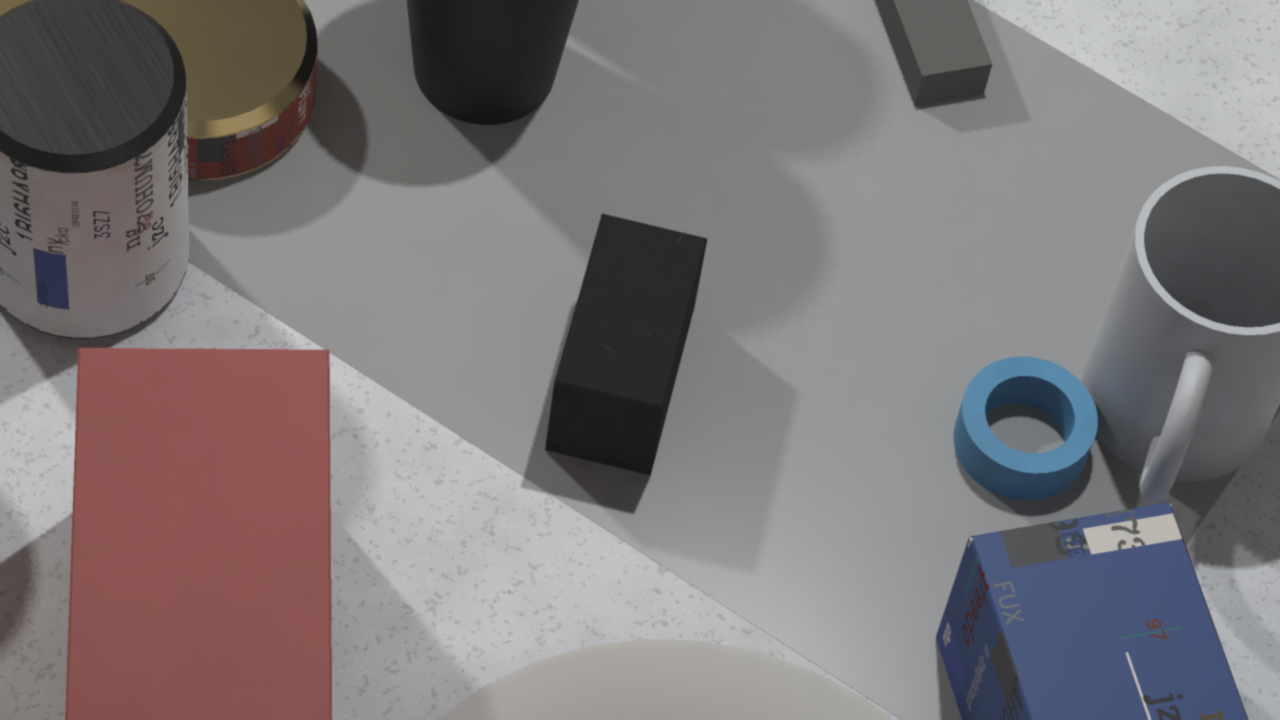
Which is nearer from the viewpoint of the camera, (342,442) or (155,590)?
(155,590)

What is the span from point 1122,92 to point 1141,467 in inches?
6.60

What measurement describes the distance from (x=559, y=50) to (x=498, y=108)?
0.106 ft

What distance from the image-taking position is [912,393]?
1.339 m

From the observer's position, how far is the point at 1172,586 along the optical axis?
1.223m

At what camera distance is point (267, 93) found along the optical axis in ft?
4.397

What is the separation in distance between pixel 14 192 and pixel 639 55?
270 millimetres

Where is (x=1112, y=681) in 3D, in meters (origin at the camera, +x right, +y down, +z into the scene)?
(0.152, 0.103, 1.202)

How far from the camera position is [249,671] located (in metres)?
1.144

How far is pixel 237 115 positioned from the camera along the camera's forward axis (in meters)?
1.334

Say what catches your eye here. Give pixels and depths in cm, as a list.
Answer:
- can (90, 167): 122.9 cm

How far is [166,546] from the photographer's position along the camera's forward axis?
45.87 inches

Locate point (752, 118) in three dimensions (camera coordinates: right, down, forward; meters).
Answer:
(0.042, -0.090, 1.398)

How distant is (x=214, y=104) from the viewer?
1.336 meters

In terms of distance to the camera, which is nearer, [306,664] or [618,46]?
[306,664]

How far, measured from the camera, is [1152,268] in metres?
1.326

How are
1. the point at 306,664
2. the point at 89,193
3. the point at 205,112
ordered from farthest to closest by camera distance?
the point at 205,112 → the point at 89,193 → the point at 306,664

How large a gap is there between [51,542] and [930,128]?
0.367m
